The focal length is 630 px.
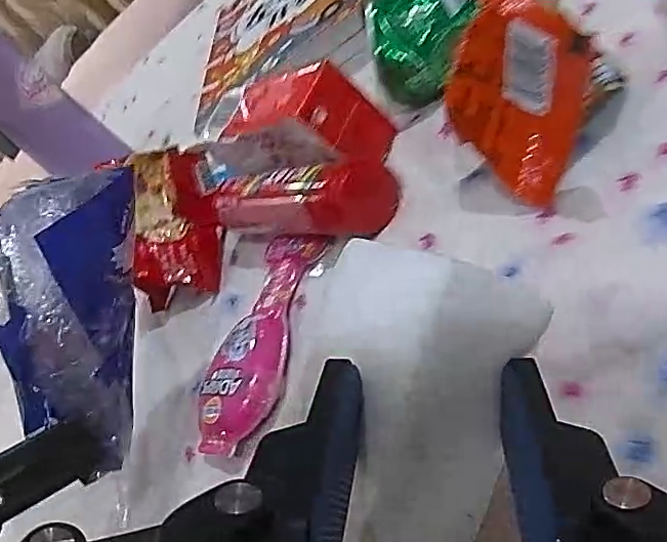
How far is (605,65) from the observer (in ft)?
0.650

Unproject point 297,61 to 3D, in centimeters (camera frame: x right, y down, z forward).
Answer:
(-2.1, -11.2, 32.8)

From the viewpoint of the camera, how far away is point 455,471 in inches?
4.91

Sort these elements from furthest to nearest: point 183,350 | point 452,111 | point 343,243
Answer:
point 183,350 > point 343,243 > point 452,111

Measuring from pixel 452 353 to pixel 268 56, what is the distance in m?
0.273

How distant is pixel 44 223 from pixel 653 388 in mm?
167

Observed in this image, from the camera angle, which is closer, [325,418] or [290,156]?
[325,418]

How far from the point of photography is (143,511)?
0.825 feet

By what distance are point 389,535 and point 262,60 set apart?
29.5 cm

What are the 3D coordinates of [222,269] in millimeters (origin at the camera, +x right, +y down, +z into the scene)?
(-55, 0, 309)

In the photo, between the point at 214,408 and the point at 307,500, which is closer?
the point at 307,500

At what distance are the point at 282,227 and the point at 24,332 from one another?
0.403 feet

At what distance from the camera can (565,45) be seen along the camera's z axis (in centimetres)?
15.1

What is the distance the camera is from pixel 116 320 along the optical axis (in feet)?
0.591

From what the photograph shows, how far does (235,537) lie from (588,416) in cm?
10.5

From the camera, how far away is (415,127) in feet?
0.855

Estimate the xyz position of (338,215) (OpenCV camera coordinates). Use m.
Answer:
(0.002, -0.020, 0.231)

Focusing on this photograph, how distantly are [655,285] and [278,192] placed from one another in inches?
6.02

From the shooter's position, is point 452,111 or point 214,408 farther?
point 214,408

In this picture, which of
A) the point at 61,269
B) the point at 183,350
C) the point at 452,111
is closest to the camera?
the point at 61,269

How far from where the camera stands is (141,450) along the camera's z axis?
278 millimetres

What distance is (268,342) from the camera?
238 millimetres

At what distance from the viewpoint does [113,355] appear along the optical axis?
180 mm
